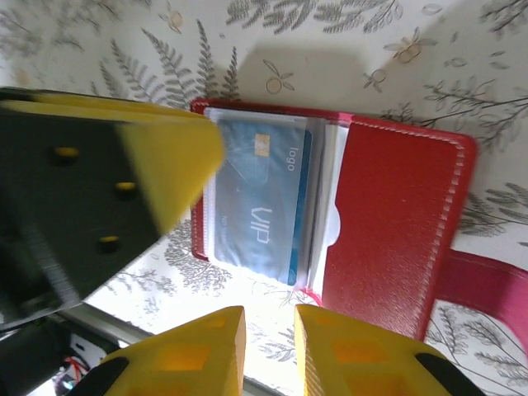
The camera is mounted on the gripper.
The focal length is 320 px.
Along its longest axis, the blue credit card @ <261, 183> measures eight centimetres.
